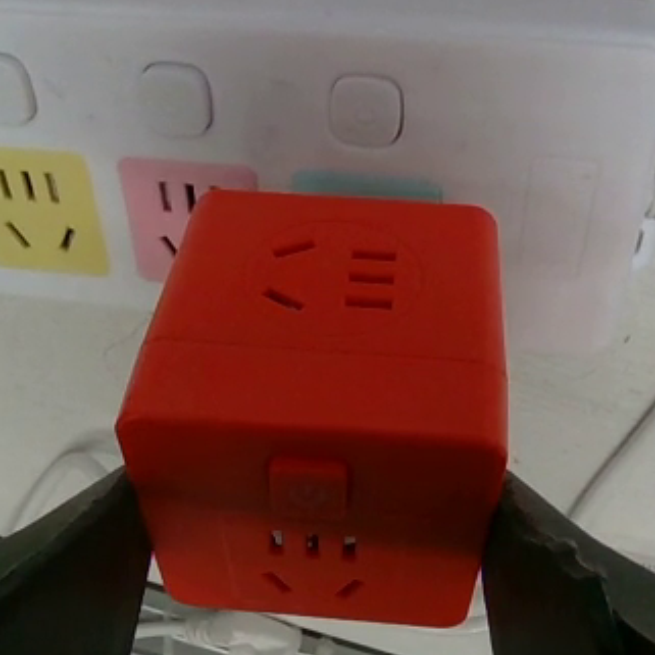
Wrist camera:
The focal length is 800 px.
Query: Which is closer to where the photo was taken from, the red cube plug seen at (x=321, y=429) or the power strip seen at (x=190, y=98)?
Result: the red cube plug
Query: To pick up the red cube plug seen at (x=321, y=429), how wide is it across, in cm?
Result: 5.6 cm
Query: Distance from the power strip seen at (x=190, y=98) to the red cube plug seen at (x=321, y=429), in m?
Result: 0.093 m
